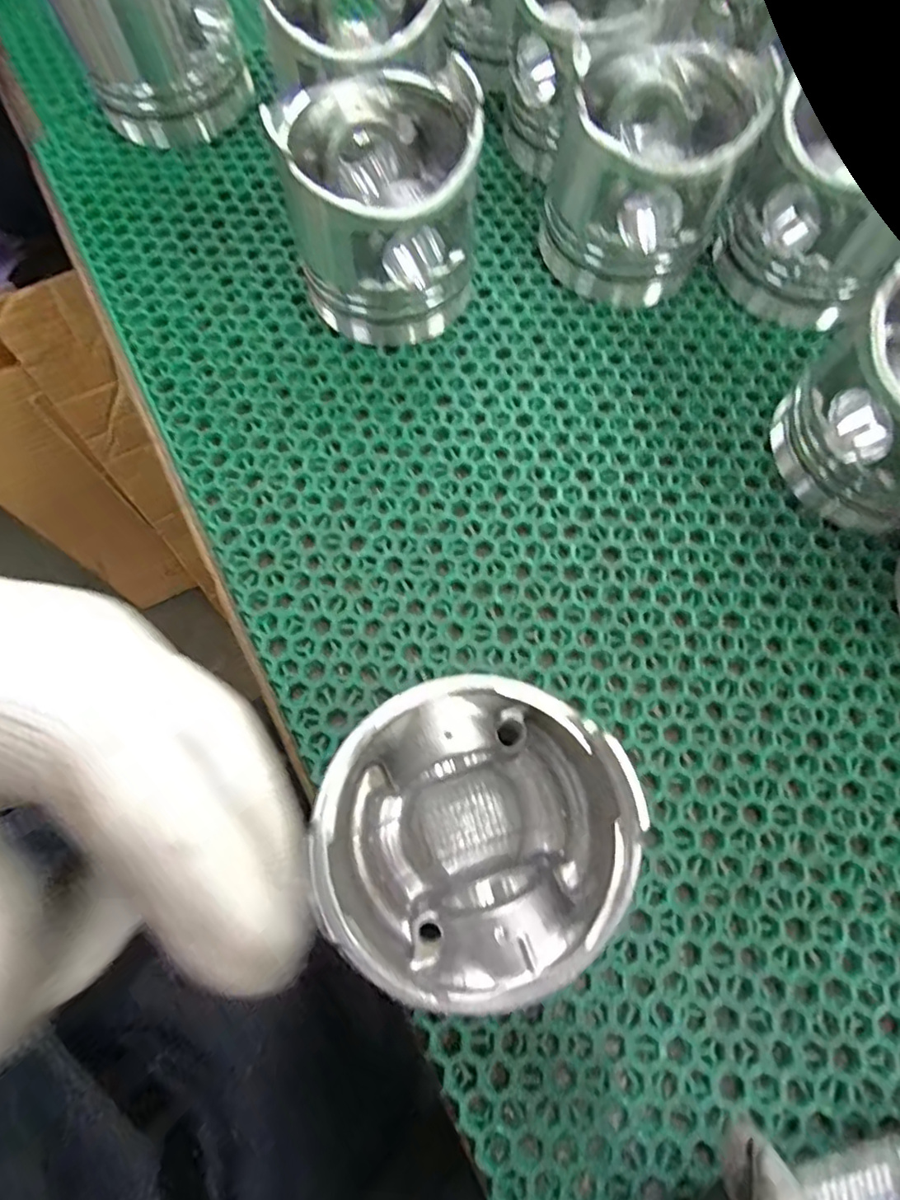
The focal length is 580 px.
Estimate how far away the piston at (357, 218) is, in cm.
29.1
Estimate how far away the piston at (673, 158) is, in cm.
30.0
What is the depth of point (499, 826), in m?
0.159
